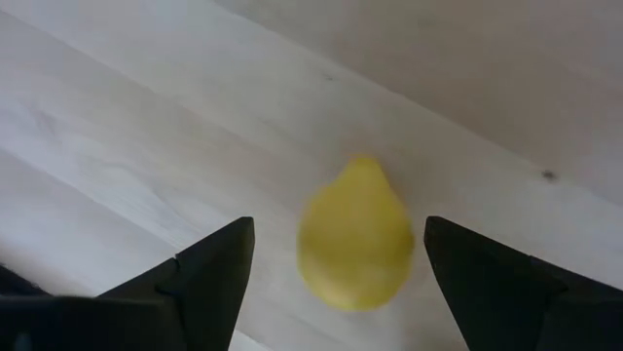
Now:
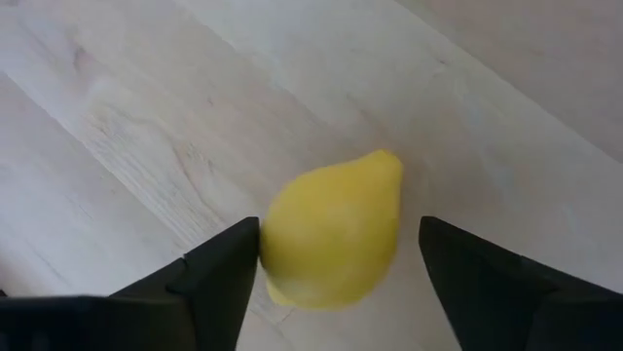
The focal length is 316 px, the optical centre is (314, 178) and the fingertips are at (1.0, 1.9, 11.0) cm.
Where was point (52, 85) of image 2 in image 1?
[32, 146]
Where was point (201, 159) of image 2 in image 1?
[172, 189]
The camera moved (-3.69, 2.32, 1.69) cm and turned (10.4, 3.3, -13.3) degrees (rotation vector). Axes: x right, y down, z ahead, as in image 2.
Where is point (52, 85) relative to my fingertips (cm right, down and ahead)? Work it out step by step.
Match in image 1: (32, 146)
Lens distortion: small
Corrected for the turn = (32, 146) rotated by (-10.4, -3.3, 13.3) degrees = (13, 134)
Shift in y = 134 - 85 = 49 px
Pixels from centre = 134 - 178 = -44 px
Depth = (focal length * move down - pixels from centre * move ahead) / shift = (316 * 2.32 - (-44) * 1.69) / 49 = (733.12 - (-74.36)) / 49 = 807.48 / 49 = 16.5 cm
Right of the camera ~ -13.9 cm
Down from the camera ~ -4.9 cm
Offset = (right, down, depth) - fingertips = (-13.9, -4.9, 16.5) - (1.0, 1.9, 11.0) = (-14.9, -6.8, 5.5) cm
Is that point where the fingertips would close? no
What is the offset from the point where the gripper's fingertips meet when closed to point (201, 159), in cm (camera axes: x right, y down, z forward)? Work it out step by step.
Match in image 1: (172, 189)
Lens distortion: small
Corrected for the turn = (172, 189) rotated by (-10.4, -3.3, 13.3) degrees = (142, 211)
Shift in x = 142 - 201 = -59 px
Pixels from centre = 142 - 314 = -172 px
Depth = (focal length * move right - pixels from centre * move ahead) / shift = (316 * (-3.69) - (-172) * 1.69) / (-59) = (-1166.04 - (-290.68)) / (-59) = -875.36 / (-59) = 14.8 cm
Right of the camera = (x - centre x) * depth / focal length = (201 - 314) * 14.8 / 316 = -5.3 cm
Down from the camera = (y - centre y) * depth / focal length = (159 - 178) * 14.8 / 316 = -0.9 cm
Offset = (right, down, depth) - fingertips = (-5.3, -0.9, 14.8) - (1.0, 1.9, 11.0) = (-6.3, -2.8, 3.8) cm
Is that point where the fingertips would close? no
